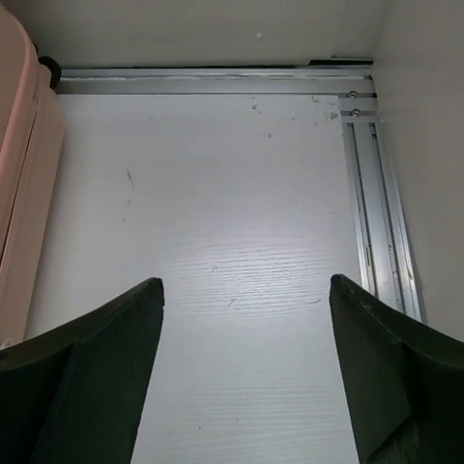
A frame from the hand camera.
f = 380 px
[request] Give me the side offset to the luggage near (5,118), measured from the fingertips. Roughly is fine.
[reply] 8 in left.
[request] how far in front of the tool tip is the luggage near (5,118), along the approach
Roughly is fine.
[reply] Roughly 8 in.
